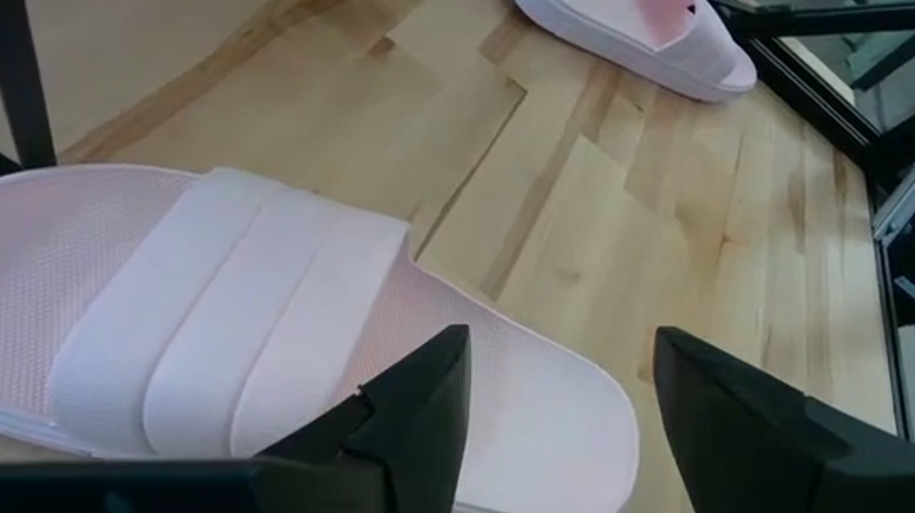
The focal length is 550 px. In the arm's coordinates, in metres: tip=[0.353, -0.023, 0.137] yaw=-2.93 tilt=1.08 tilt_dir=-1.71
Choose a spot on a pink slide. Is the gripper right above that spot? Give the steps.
Pink slide: at (259, 350)
Where the gripper would land: (349, 483)
Gap right in the image ≈ -0.047 m
Gap up in the image ≈ 0.018 m
Image right, in the arm's axes = (cos(yaw), sin(yaw)) = (cos(-2.93), sin(-2.93)) = (-0.978, -0.210)
Image up, in the arm's axes = (-sin(yaw), cos(yaw)) = (0.210, -0.978)
Move = gap right × image right + gap up × image up = -0.047 × (-0.978, -0.210) + 0.018 × (0.210, -0.978) = (0.050, -0.008) m
Goal = tip + move = (0.353, -0.023) + (0.050, -0.008) = (0.403, -0.031) m
Distance to move = √(0.050² + (-0.008)²) = 0.051 m
Lined up (within 0.02 m)? 0.051 ≥ 0.02, so no
